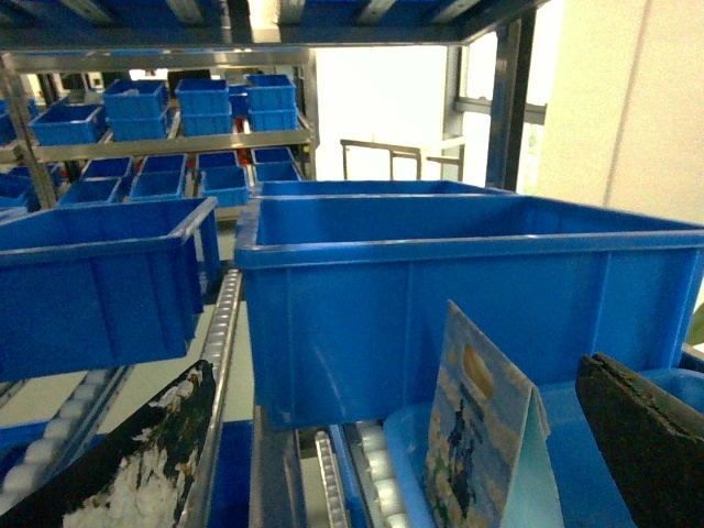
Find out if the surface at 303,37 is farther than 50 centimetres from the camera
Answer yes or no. Yes.
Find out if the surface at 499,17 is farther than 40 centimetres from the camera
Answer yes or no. Yes.
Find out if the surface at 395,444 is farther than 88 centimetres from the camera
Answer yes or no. No.
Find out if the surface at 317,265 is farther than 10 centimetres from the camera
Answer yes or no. Yes.
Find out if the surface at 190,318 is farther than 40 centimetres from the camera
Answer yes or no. Yes.
